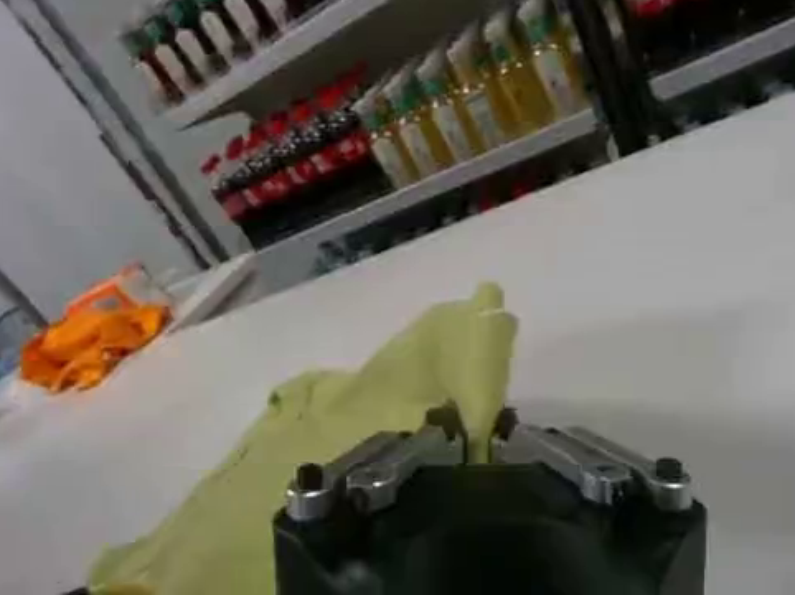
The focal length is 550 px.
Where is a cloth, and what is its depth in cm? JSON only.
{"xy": [76, 351], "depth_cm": 86.7}
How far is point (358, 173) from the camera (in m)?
1.177
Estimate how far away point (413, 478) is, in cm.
14.9
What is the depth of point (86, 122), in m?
1.999
